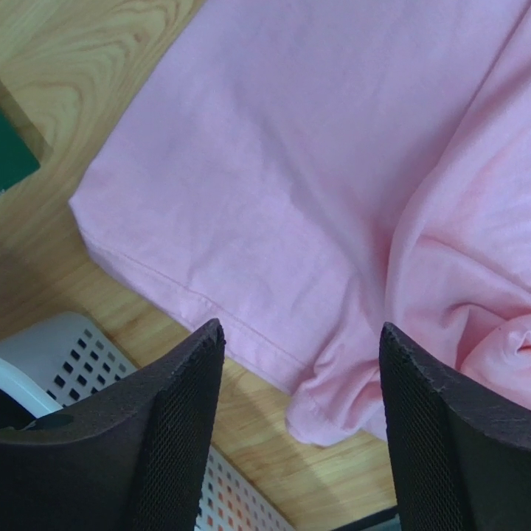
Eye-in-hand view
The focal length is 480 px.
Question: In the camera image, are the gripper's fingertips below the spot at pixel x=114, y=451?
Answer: no

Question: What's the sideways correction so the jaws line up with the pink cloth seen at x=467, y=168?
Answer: right by 8.5 centimeters

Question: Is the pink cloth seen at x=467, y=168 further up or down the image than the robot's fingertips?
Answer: up

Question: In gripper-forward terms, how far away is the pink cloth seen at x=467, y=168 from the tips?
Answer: about 11.9 centimeters

